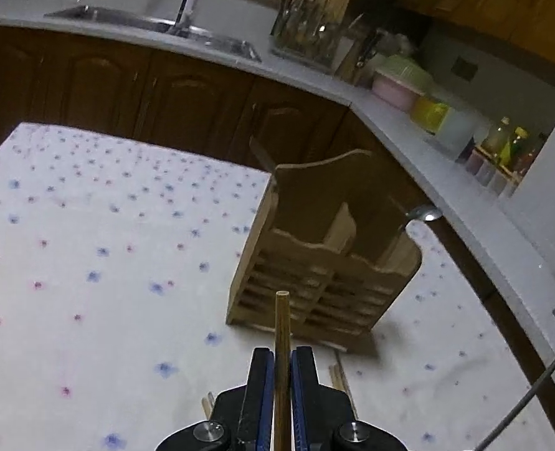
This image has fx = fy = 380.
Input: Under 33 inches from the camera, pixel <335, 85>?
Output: no
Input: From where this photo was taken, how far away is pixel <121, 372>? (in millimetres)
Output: 269 millimetres
